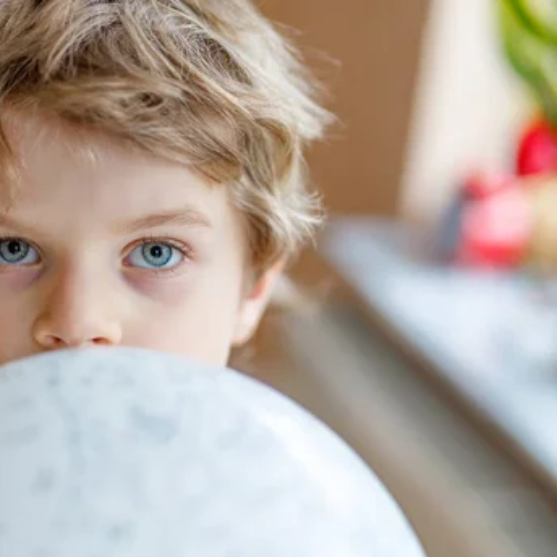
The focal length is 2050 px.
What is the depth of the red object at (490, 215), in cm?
136.5
